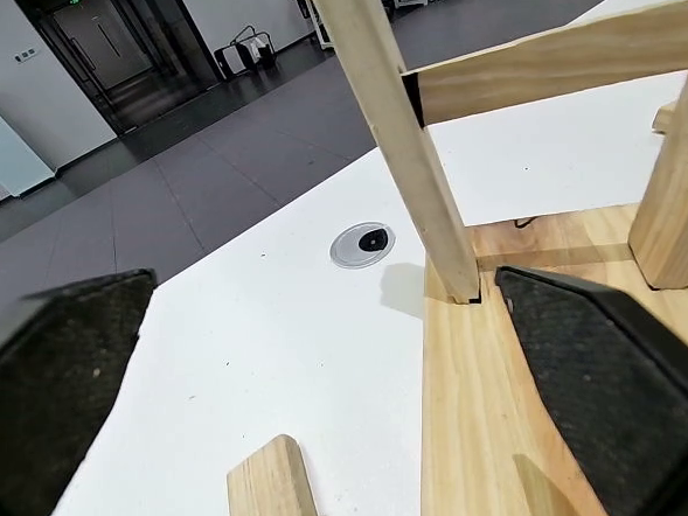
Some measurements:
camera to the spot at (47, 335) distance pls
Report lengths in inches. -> Looks like 2.4 inches.
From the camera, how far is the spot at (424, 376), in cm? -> 18.6 centimeters or so.
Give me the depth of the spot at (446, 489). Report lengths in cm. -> Looks like 14.4 centimeters.
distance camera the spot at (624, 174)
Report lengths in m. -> It's roughly 0.291 meters from the lens.
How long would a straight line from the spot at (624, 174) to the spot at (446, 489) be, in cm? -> 29.1 centimeters or so.
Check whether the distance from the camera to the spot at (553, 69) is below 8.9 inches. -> Yes
